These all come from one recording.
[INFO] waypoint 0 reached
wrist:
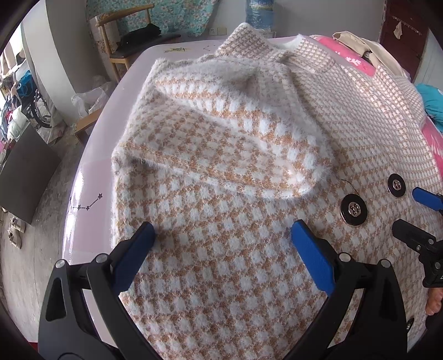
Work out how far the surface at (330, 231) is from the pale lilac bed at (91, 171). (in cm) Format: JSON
{"answer_cm": 22.5}

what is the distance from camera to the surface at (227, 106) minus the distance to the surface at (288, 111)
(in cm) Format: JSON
{"answer_cm": -2.7}

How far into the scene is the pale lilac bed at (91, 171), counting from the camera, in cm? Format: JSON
{"answer_cm": 14.0}

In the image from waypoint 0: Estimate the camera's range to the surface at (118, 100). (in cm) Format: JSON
{"answer_cm": 20.8}

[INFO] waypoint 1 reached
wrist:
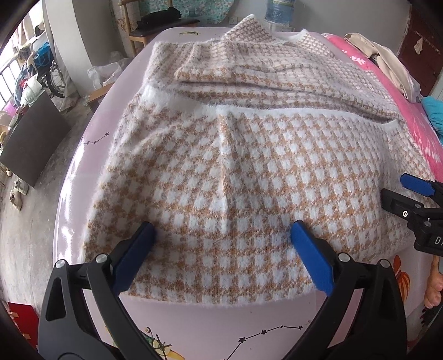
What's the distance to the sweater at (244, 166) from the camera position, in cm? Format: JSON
{"answer_cm": 12.1}

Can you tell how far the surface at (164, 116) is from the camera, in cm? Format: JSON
{"answer_cm": 13.9}

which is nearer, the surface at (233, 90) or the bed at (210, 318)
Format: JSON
{"answer": "bed at (210, 318)"}

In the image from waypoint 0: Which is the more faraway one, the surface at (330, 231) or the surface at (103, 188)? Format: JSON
{"answer": "surface at (103, 188)"}

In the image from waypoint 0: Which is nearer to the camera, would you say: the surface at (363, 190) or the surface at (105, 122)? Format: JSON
{"answer": "surface at (363, 190)"}

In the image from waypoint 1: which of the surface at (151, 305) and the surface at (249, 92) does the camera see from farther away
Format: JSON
{"answer": "surface at (249, 92)"}

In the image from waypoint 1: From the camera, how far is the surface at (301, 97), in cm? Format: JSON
{"answer_cm": 16.0}

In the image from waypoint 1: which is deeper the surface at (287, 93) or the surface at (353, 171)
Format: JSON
{"answer": "surface at (287, 93)"}

